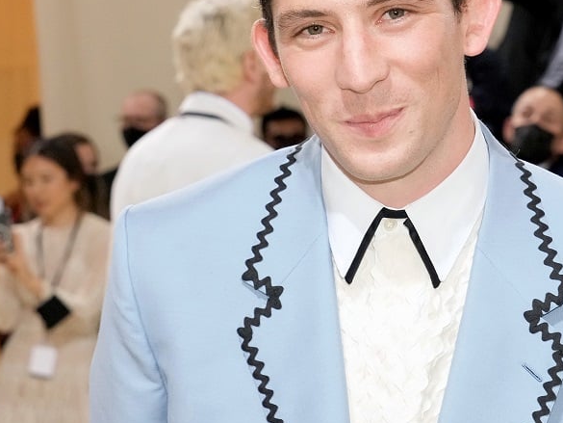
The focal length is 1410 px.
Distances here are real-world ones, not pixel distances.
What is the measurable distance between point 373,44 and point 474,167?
20 cm

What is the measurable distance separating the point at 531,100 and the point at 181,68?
124 cm

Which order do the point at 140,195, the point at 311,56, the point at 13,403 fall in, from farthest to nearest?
the point at 13,403, the point at 140,195, the point at 311,56

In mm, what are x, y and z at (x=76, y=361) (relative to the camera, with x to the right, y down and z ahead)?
(-640, 469, 4391)

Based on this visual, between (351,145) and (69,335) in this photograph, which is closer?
(351,145)

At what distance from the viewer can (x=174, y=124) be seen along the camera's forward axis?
3.21m

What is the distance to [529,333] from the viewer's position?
1337 mm

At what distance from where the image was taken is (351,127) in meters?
1.33

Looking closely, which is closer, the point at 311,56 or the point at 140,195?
the point at 311,56

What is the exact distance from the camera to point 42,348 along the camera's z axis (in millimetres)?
4407

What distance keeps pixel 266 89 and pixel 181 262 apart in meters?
1.93

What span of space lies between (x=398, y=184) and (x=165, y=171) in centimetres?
174

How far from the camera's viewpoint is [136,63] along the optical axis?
5357 mm

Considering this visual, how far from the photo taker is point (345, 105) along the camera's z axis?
1324 millimetres

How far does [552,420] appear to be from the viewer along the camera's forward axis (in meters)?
1.33

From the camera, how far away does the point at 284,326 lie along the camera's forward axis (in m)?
1.38

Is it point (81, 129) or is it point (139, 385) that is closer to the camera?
point (139, 385)

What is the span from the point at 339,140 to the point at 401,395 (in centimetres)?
26

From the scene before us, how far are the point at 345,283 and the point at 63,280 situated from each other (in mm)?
3165

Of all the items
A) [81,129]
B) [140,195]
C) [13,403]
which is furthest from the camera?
[81,129]

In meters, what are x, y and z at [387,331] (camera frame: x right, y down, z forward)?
(0.10, 0.12, 1.40)

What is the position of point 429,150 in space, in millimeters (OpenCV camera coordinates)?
(143, -59, 1364)

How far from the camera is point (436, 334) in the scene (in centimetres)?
139
